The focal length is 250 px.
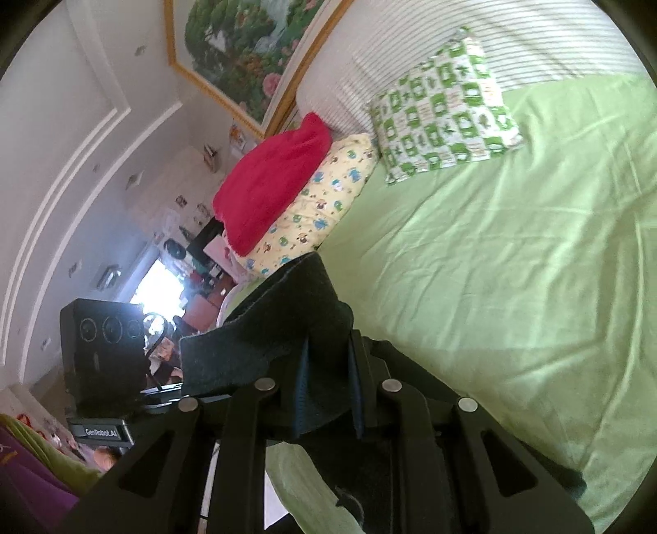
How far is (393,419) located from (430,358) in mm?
192

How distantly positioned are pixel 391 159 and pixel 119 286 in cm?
499.5

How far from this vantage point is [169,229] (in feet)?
8.337

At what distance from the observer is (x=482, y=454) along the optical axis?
45mm

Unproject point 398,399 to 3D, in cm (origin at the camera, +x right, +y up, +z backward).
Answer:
(2.2, -4.1, -6.9)

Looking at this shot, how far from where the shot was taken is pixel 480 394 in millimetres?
166

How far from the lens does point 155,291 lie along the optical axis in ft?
11.184

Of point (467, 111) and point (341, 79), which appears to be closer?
point (467, 111)

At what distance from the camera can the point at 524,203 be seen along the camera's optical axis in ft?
0.768

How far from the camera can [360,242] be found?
0.506 m

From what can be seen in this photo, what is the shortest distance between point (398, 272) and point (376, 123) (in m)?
0.375

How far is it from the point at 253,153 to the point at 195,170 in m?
2.401

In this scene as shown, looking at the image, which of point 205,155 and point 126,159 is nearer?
point 126,159

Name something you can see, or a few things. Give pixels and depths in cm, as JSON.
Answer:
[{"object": "green-checked pillow", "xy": [447, 111], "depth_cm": 33.1}, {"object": "yellow pillow", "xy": [320, 205], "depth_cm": 64.4}, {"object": "red blanket", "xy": [271, 185], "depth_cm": 63.5}]

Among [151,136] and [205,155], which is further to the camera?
[205,155]

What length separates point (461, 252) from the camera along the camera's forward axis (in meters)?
0.283

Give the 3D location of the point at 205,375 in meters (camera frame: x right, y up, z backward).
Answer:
(-0.079, -0.068, -0.139)

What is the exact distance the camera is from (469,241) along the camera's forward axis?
282 mm
